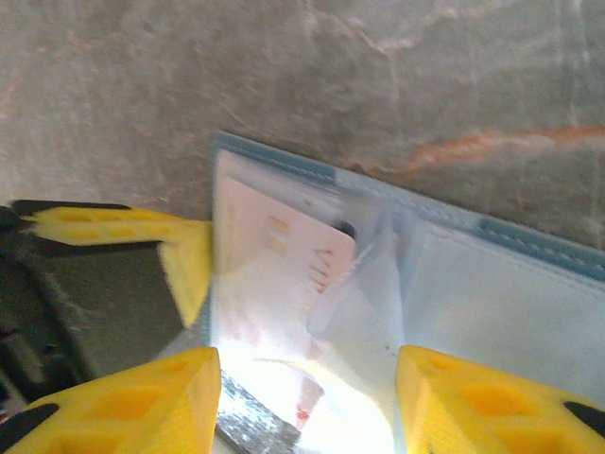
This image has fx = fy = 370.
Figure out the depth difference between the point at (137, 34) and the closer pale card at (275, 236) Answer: 3.8 cm
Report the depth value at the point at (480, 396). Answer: 7.2 cm
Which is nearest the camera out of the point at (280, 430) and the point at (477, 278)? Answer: The point at (477, 278)
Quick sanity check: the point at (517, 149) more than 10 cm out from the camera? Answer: No
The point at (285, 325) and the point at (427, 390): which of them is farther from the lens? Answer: The point at (285, 325)
